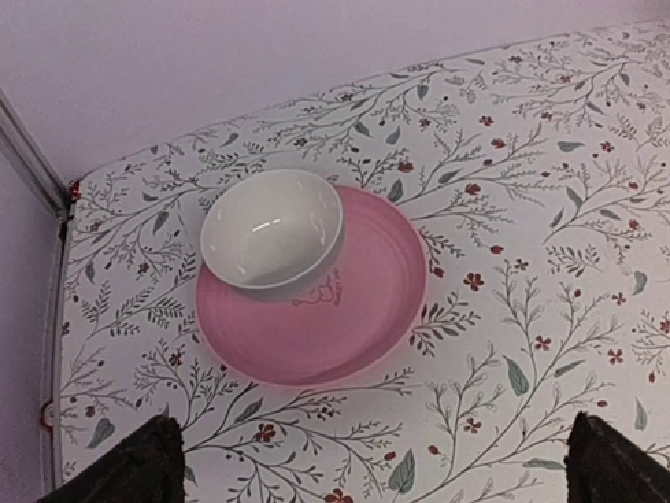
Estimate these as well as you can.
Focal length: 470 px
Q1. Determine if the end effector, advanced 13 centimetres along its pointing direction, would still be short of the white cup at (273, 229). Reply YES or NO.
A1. YES

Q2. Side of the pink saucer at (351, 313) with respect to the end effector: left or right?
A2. left

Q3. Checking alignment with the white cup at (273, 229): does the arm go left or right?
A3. left

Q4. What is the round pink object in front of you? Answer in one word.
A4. Plate

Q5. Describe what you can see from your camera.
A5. A tabletop or cloth printed with leafy sprigs and small red flowers fills most of the view, with a plain pale surface behind it. A white bowl rests on a pink plate toward the left of the middle. Dark gripper fingers show at the two bottom corners.

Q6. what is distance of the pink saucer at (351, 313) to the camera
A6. around 37.4 centimetres

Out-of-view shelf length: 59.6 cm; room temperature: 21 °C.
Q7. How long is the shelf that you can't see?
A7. The shelf is 59.6 cm long.

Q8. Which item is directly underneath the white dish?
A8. The pink plate is underneath the white bowl.

